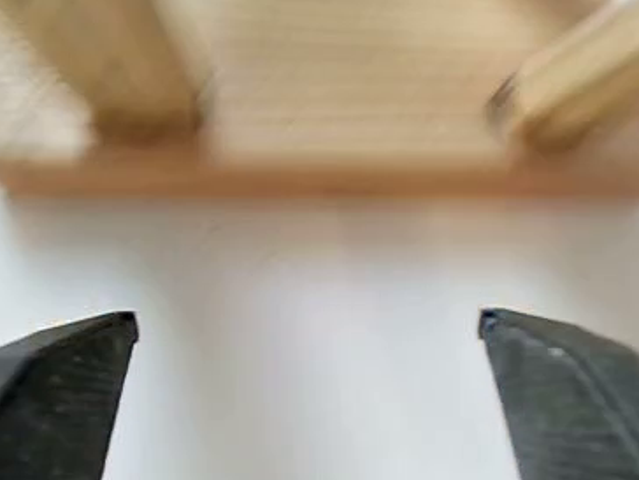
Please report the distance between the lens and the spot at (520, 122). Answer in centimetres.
17.4 centimetres.
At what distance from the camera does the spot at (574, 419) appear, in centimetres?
6.5 centimetres.
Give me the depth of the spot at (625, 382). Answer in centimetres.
6.1 centimetres.
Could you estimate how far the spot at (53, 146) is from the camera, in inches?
6.0 inches.
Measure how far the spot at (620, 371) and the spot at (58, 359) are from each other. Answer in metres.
0.073 metres.
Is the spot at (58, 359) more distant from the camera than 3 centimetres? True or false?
True.
